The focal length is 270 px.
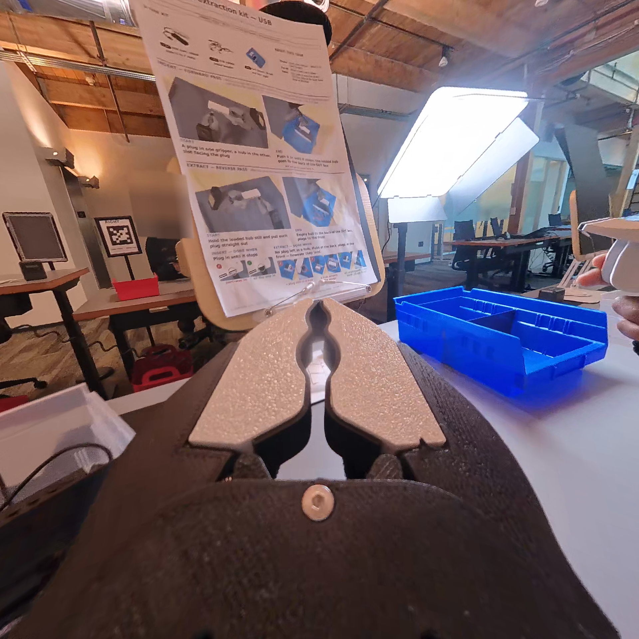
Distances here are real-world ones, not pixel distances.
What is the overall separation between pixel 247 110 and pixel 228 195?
0.137m

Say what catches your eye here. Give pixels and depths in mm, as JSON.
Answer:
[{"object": "pale grey table", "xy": [572, 466], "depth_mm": 291}, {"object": "printed instruction sheet", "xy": [256, 166], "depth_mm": 381}, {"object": "blue plastic bin", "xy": [498, 335], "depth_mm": 392}, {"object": "rounded plywood board", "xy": [370, 222], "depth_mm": 501}]

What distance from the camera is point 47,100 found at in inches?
167.90

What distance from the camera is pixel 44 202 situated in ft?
10.487

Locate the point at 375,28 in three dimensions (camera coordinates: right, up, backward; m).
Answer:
(0.731, 3.774, -3.472)

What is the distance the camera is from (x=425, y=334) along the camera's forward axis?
1.773 ft

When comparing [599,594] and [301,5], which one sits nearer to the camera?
[599,594]

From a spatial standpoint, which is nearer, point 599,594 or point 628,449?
point 599,594

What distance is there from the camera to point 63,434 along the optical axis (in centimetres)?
30.9

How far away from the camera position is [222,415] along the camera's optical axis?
0.230 ft

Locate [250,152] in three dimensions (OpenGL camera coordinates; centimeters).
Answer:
(-9.7, 23.5, -37.8)

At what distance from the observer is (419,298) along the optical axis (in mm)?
635

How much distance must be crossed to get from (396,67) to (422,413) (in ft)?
19.672

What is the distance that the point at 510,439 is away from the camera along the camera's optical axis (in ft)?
1.086

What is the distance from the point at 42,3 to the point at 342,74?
3.622m

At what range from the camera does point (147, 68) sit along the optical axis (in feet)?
11.277

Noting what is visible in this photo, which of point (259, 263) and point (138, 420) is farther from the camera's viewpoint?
point (138, 420)

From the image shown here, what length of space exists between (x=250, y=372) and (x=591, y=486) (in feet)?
1.241
